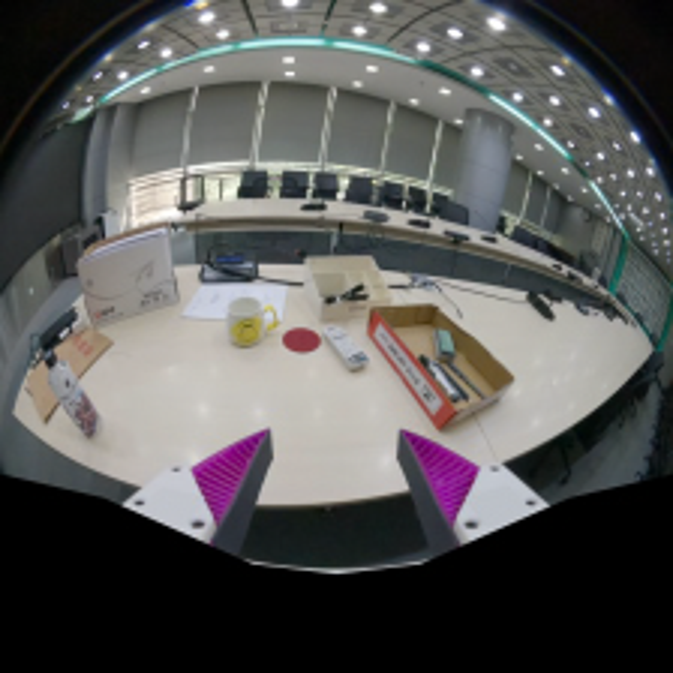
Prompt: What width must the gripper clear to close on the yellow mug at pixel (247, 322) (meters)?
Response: 0.106 meters

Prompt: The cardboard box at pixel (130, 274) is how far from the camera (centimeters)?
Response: 53.3 centimeters

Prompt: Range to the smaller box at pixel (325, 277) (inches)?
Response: 30.1 inches

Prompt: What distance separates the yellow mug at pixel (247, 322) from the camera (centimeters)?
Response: 53.9 centimeters

